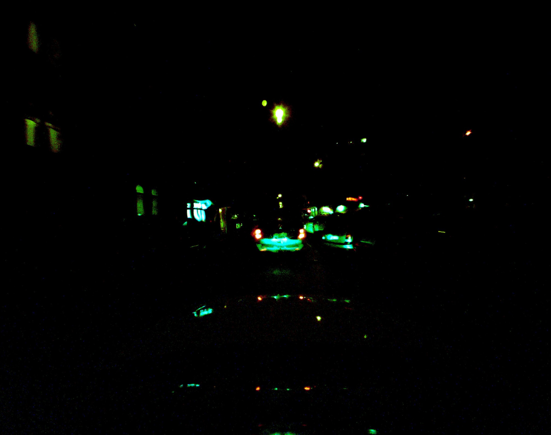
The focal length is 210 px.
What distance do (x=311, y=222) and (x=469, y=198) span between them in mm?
10528

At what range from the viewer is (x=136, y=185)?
1156 centimetres

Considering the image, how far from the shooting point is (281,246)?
24.6ft

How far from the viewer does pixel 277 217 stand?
25.2 feet

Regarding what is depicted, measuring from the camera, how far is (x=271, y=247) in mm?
7477

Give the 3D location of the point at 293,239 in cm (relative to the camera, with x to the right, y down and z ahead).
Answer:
(51, 84, 756)

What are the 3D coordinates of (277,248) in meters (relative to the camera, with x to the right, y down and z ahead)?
(-0.07, 1.17, 7.49)

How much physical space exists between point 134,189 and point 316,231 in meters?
11.1

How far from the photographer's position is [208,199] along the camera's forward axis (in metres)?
23.1

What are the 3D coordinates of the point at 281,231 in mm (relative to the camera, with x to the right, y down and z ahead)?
(77, 544, 7586)

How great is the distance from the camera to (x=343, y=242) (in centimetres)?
767

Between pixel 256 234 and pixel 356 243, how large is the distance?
3.53 m

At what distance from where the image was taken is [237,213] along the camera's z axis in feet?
172

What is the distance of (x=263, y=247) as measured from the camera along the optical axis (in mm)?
7508

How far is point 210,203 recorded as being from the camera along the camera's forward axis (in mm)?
21125
